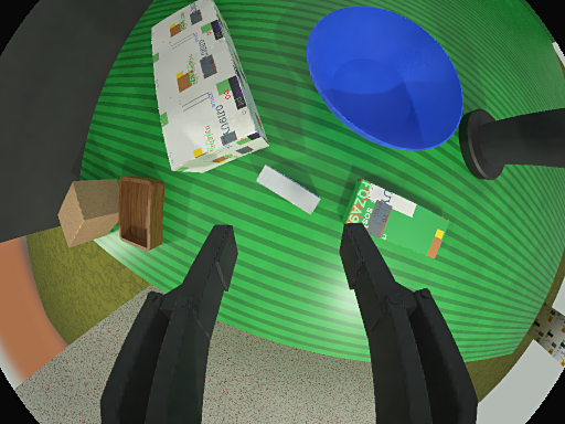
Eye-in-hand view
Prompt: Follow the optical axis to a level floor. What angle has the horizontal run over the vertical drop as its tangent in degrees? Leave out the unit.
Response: 10

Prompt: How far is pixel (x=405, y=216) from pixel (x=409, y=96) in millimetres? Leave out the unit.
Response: 128

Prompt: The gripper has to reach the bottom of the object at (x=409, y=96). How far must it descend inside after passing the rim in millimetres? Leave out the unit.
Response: 58

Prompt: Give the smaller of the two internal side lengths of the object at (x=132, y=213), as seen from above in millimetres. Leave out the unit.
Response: 51

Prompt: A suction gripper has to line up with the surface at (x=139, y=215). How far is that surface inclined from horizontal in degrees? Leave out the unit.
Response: 0

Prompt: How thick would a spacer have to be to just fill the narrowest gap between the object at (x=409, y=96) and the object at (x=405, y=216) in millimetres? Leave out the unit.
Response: 37

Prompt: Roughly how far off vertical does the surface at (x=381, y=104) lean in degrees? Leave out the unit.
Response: 90

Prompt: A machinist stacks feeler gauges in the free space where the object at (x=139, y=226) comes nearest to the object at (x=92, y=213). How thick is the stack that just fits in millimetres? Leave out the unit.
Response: 6

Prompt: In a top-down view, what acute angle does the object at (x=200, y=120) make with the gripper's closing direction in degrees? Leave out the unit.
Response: 73

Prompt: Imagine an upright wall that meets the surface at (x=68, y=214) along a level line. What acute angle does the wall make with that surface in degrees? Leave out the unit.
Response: 90

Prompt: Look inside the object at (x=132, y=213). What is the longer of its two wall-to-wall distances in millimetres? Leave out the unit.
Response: 73

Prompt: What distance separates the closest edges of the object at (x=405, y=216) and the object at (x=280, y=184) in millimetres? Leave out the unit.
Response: 30

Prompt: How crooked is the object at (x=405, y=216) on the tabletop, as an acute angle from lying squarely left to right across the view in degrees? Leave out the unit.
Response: 19

